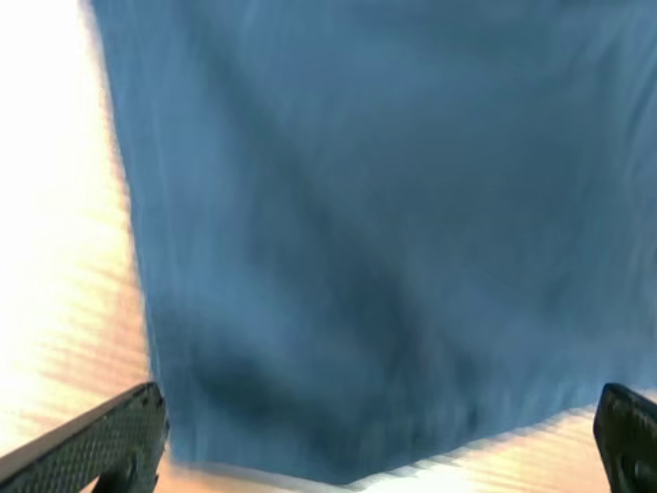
Is the gripper pointing at the blue cloth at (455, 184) tightly enough, meaning within 0.7 inches?
no

The blue cloth: how far in front of the fingers, along the direction the hand points? Answer in inches. Roughly is fine. Leave out the unit.
6

